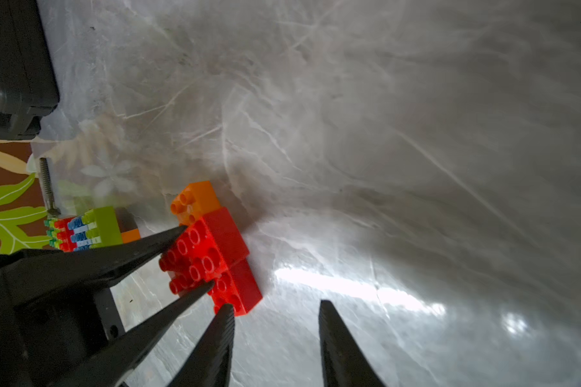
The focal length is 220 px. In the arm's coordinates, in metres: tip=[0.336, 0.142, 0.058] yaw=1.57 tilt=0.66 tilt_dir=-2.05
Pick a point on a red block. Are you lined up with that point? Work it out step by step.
Red block: at (235, 289)
Going straight down, the gripper lands at: (316, 268)
Offset right in the picture ≈ -0.047 m
Offset up in the picture ≈ -0.019 m
Picture right, in the arm's axes = (cos(yaw), sin(yaw)) = (cos(1.57), sin(1.57)) = (0.001, 1.000)
Picture up, in the arm's axes = (-sin(yaw), cos(yaw)) = (-1.000, 0.001)
Move = offset right × picture right + offset up × picture up = -0.047 × (0.001, 1.000) + (-0.019) × (-1.000, 0.001) = (0.019, -0.047) m
Target = tip + move = (0.336, 0.142) + (0.019, -0.047) = (0.355, 0.095) m
Length of the move = √(0.019² + (-0.047)²) = 0.051 m
Lined up (within 0.02 m)? 0.051 ≥ 0.02, so no
